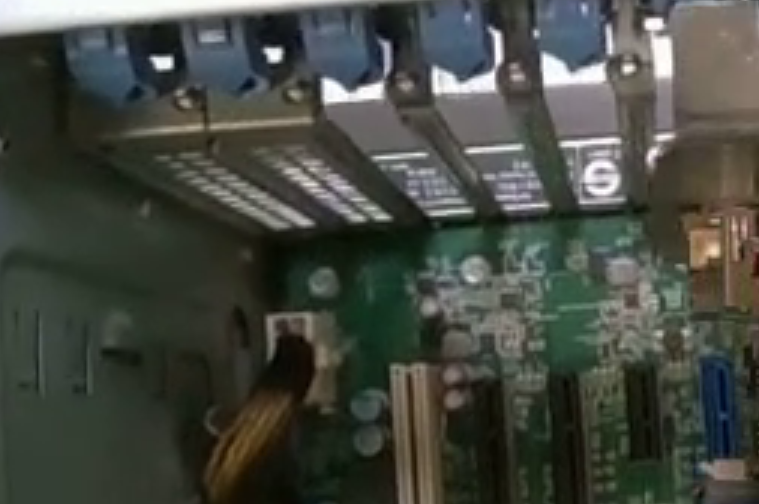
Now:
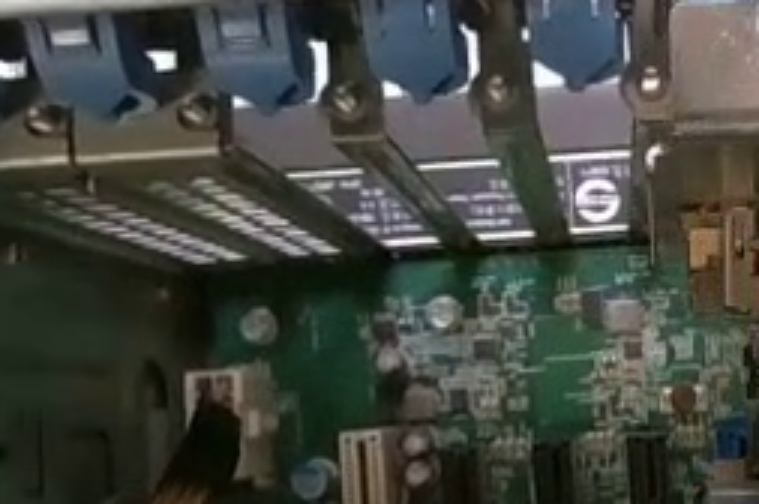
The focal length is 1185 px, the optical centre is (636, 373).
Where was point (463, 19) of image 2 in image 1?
[491, 22]
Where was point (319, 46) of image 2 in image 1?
[386, 43]
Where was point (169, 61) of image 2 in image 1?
[278, 55]
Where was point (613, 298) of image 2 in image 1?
[614, 258]
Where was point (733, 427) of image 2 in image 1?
[714, 362]
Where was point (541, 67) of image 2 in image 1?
[547, 56]
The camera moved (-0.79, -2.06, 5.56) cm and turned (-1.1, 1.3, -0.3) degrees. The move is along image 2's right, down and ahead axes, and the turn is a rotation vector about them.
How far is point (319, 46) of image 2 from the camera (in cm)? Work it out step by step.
Match in image 1: (386, 43)
Lens distortion: small
Without the rotation = (386, 43) rotated by (1.1, -1.3, 0.3) degrees = (358, 15)
Disparity in x = 358 − 319 = 39 px
Pixels from centre = 358 − 636 = -278 px
Depth = (focal length × move right − pixels from centre × move ahead) / disparity = (1185 × (-0.79) − (-278) × 5.56) / 39 = (-936.15 − (-1545.68)) / 39 = 609.53 / 39 = 15.6 cm
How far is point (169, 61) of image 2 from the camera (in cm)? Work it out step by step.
Match in image 1: (278, 55)
Lens distortion: small
Without the rotation = (278, 55) rotated by (1.1, -1.3, 0.3) degrees = (248, 26)
Disparity in x = 248 − 169 = 79 px
Pixels from centre = 248 − 636 = -388 px
Depth = (focal length × move right − pixels from centre × move ahead) / disparity = (1185 × (-0.79) − (-388) × 5.56) / 79 = (-936.15 − (-2157.28)) / 79 = 1221.13 / 79 = 15.5 cm
